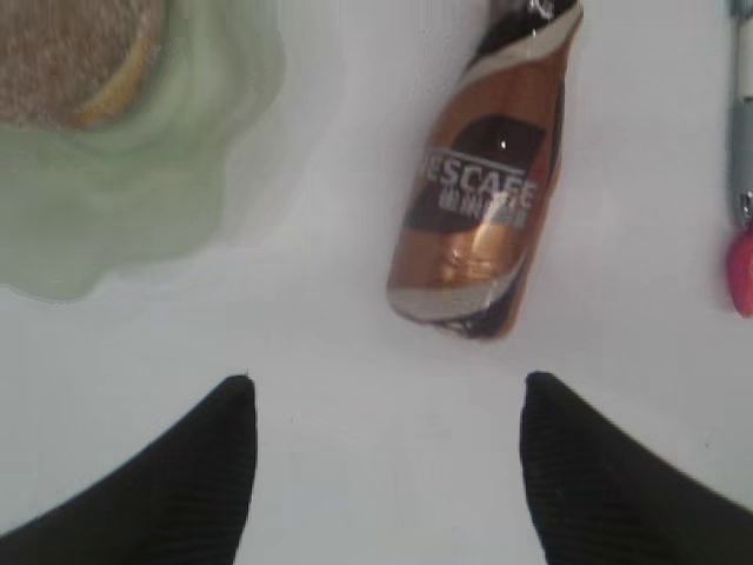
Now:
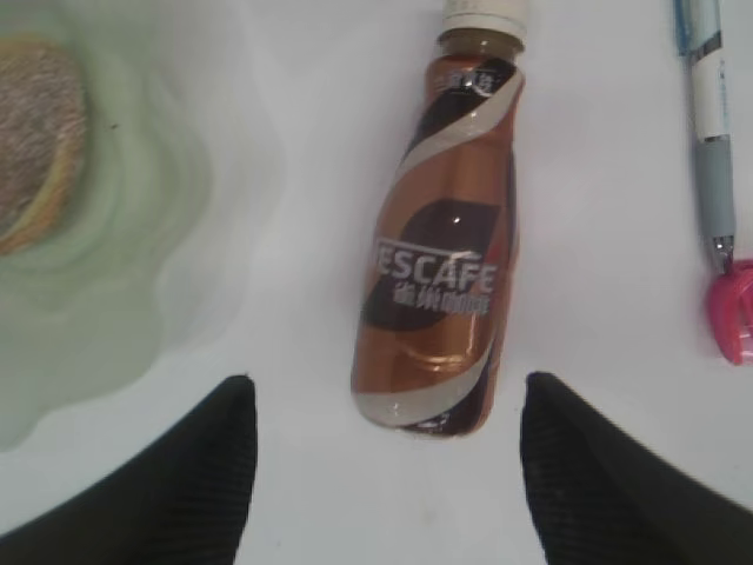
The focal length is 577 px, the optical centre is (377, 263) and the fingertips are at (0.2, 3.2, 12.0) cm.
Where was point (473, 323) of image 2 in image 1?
[509, 233]
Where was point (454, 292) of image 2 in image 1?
[496, 202]
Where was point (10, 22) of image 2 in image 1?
out of view
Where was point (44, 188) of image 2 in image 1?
[122, 67]
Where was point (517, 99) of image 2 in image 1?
[574, 30]
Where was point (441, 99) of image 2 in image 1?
[504, 21]
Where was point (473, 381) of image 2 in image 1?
[502, 290]
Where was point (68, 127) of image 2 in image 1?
[149, 11]
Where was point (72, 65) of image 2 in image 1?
out of view
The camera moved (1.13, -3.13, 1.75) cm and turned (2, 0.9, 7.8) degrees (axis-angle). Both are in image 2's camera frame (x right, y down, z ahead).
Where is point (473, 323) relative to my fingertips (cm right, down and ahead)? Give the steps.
Match in image 1: (509, 233)
Lens distortion: small
With the camera's turn undone = (509, 233) rotated by (-2, -0.9, -7.8) degrees = (495, 236)
Parallax in y = 236 - 323 = -87 px
Pixels from centre = 236 - 263 = -27 px
Depth = (focal length * move down - pixels from centre * move ahead) / parallax = (577 * (-3.13) - (-27) * 1.75) / (-87) = (-1806.01 - (-47.25)) / (-87) = -1758.76 / (-87) = 20.2 cm
Right of the camera = (x - centre x) * depth / focal length = (473 - 377) * 20.2 / 577 = 3.4 cm
Down from the camera = (y - centre y) * depth / focal length = (323 - 263) * 20.2 / 577 = 2.1 cm
From the fingertips = (right, down, depth) - fingertips = (3.4, 2.1, 20.2) - (0.2, 3.2, 12.0) = (3.2, -1.1, 8.2) cm
Would closing now pinch that exact spot? no
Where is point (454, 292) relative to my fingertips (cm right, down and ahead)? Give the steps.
Match in image 1: (496, 202)
Lens distortion: small
With the camera's turn undone = (496, 202) rotated by (-2, -0.9, -7.8) degrees = (478, 208)
Parallax in y = 208 - 292 = -84 px
Pixels from centre = 208 - 263 = -55 px
Depth = (focal length * move down - pixels from centre * move ahead) / parallax = (577 * (-3.13) - (-55) * 1.75) / (-84) = (-1806.01 - (-96.25)) / (-84) = -1709.76 / (-84) = 20.4 cm
Right of the camera = (x - centre x) * depth / focal length = (454 - 377) * 20.4 / 577 = 2.7 cm
Down from the camera = (y - centre y) * depth / focal length = (292 - 263) * 20.4 / 577 = 1.0 cm
From the fingertips = (right, down, depth) - fingertips = (2.7, 1.0, 20.4) - (0.2, 3.2, 12.0) = (2.5, -2.2, 8.4) cm
Would closing now pinch that exact spot? no
